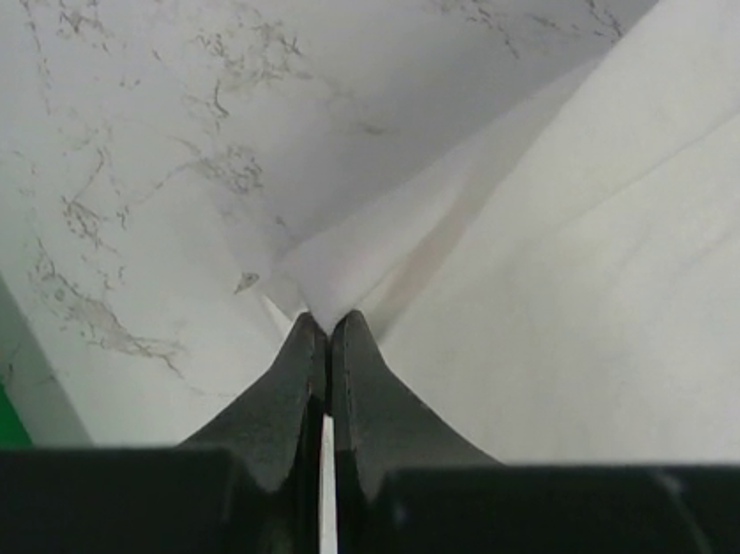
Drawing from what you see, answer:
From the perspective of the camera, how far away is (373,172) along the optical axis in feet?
0.860

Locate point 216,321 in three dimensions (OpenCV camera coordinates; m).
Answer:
(-0.061, 0.018, 0.273)

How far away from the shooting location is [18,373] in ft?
0.921

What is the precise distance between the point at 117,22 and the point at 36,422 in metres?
0.166

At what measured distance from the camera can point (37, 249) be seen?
27.4 centimetres

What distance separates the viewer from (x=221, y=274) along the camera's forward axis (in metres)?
0.271

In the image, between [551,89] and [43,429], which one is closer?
[551,89]

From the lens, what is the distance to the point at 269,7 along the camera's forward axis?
10.13 inches

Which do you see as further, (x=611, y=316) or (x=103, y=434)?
(x=103, y=434)

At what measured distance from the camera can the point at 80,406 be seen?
281 millimetres

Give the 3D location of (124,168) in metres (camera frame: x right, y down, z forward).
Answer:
(-0.097, -0.043, 0.268)

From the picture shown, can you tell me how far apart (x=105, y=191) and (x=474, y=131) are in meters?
0.146

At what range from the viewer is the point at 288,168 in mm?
264

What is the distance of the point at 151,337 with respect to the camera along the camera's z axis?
0.275 meters

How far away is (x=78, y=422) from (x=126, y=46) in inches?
6.03

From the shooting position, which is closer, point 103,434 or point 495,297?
point 495,297

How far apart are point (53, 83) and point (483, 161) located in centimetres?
17.3

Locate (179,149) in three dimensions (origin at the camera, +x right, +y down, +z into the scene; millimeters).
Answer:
(-75, -50, 266)

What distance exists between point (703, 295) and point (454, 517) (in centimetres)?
25.5

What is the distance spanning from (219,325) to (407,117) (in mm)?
109

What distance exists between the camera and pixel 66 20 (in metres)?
0.263
